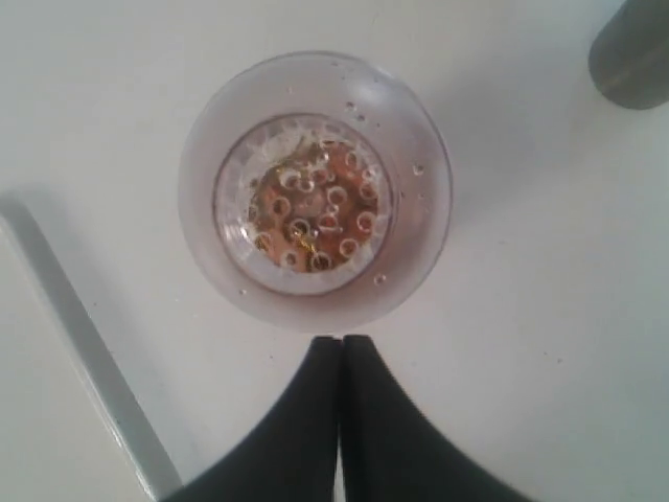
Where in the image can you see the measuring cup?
(315, 189)

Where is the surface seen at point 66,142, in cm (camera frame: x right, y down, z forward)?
(-17.7, -5.7, 34.6)

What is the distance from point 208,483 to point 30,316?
1.060 ft

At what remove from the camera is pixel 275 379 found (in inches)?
12.69

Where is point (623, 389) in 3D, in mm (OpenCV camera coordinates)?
(176, 98, 316)

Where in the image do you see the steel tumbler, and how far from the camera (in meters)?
[632, 53], 0.290 meters

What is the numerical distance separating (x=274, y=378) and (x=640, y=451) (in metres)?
0.225

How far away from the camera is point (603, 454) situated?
12.26 inches

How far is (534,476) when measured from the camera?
0.311 meters

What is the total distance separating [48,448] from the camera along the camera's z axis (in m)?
0.323

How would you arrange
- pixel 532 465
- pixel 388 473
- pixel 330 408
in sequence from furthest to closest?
pixel 532 465
pixel 330 408
pixel 388 473

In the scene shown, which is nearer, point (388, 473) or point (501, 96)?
point (388, 473)

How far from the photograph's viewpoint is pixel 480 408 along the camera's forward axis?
31.6 cm

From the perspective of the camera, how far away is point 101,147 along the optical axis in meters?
0.344

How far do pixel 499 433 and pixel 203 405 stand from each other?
182 millimetres

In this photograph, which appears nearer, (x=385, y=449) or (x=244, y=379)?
(x=385, y=449)

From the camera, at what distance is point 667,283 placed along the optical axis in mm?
323

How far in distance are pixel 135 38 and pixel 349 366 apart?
0.329 m

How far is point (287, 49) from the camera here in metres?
0.347
